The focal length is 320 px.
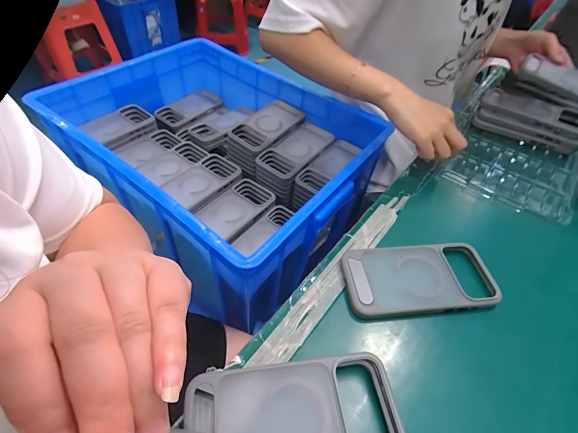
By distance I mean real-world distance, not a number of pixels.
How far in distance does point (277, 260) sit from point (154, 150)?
38.1cm

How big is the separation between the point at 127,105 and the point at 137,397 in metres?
0.728

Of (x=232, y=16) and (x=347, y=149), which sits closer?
(x=347, y=149)

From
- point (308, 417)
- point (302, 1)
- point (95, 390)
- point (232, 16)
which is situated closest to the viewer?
point (95, 390)

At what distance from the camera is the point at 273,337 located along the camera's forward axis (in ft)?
1.031

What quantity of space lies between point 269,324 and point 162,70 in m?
0.672

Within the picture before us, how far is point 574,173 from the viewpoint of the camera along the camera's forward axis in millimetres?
507

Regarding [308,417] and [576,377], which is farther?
[576,377]

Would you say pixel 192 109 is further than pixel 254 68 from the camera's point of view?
Yes

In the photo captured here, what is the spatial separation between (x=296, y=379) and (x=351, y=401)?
5.7 cm

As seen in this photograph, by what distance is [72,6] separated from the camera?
4.814 ft

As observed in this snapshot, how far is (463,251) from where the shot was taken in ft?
1.261

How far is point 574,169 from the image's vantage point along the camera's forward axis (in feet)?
1.679

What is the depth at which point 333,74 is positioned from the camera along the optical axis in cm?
49.7

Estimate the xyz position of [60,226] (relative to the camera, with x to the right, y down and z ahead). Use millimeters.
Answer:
(-195, 9, 273)

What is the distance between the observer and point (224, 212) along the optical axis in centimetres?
54.6

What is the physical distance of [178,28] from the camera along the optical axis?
7.015 feet

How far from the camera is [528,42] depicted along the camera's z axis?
0.568 meters

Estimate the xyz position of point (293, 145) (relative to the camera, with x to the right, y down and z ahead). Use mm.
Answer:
(10, -141, 633)

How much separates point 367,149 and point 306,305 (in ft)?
1.035

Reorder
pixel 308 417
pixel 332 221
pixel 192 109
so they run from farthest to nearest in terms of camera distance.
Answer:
pixel 192 109
pixel 332 221
pixel 308 417

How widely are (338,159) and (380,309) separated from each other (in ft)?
1.226

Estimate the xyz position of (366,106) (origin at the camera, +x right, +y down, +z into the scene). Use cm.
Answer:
(14.8, -21.0, 61.3)
